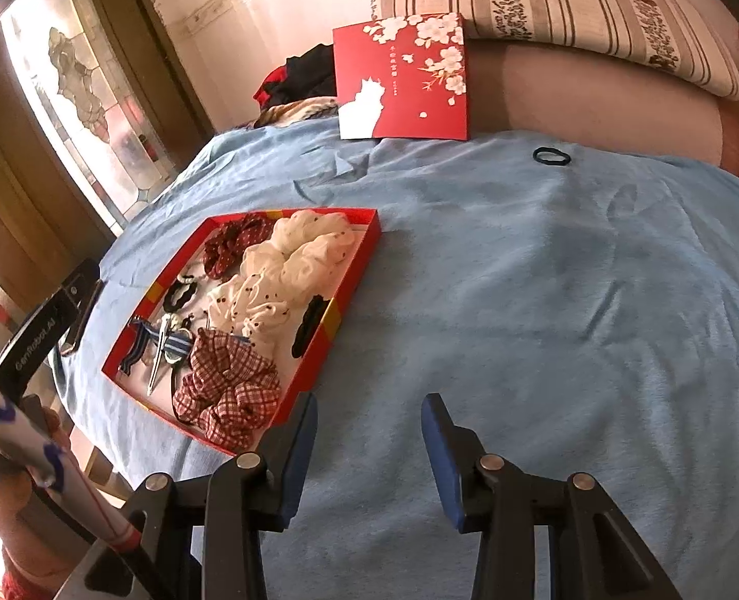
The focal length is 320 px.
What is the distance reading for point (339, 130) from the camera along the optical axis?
571 mm

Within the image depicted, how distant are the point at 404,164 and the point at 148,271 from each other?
0.432 m

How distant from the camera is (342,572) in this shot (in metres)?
0.139

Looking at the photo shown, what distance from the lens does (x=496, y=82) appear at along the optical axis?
440 mm

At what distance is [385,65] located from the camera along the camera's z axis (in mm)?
429

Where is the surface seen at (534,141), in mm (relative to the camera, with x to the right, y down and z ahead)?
(271, -266, 424)

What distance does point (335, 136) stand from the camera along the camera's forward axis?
1.817 feet

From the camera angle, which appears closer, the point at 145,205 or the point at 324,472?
the point at 324,472

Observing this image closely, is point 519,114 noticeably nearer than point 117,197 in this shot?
Yes

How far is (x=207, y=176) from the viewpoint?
2.054ft

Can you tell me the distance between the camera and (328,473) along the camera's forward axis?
18.5 cm

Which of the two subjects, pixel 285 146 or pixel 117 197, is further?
pixel 117 197

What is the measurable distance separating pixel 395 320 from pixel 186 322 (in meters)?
0.221

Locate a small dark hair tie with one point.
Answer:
(551,156)

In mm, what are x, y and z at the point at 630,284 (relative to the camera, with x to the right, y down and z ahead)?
(244, -19, 222)

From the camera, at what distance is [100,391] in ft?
0.937

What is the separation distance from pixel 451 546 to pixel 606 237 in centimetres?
31.2

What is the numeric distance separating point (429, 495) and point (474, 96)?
608 mm
